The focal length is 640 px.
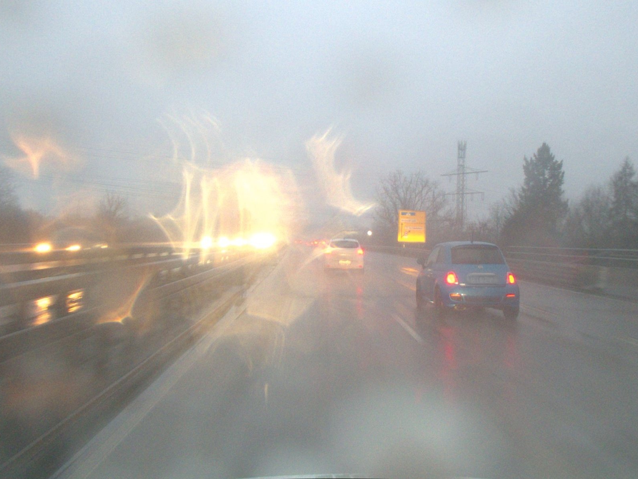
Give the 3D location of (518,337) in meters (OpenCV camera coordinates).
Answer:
(3.59, 1.67, 11.48)

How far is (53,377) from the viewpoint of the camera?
6.44 metres

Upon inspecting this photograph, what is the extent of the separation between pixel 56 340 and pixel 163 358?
80.0 inches

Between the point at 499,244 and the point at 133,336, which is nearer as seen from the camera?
the point at 133,336

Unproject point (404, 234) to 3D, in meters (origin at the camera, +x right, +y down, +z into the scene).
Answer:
(9.42, -0.52, 70.77)

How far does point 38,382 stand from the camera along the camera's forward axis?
6161 mm

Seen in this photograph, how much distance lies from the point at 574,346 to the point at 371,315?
59764mm

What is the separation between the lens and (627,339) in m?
10.1

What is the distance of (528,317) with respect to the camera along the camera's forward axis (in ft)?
37.7

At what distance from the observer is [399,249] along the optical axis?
7085 centimetres

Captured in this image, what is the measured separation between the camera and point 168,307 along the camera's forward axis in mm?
12492

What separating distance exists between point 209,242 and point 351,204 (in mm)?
23242

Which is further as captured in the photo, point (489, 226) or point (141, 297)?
point (489, 226)

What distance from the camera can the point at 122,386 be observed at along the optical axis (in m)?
6.45

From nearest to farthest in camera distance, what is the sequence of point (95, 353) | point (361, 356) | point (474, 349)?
point (95, 353) < point (361, 356) < point (474, 349)

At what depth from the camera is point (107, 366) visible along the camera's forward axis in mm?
7173

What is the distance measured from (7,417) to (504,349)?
8.62m

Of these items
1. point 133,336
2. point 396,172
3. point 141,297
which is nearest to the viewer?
point 133,336

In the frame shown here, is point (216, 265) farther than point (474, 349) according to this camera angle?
Yes

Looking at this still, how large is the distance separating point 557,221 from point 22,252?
8.85m

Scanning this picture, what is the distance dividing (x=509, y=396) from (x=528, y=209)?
3.21 meters

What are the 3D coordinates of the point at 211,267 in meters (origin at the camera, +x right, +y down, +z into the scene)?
(-2.98, 0.75, 18.01)

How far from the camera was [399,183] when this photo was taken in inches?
2784
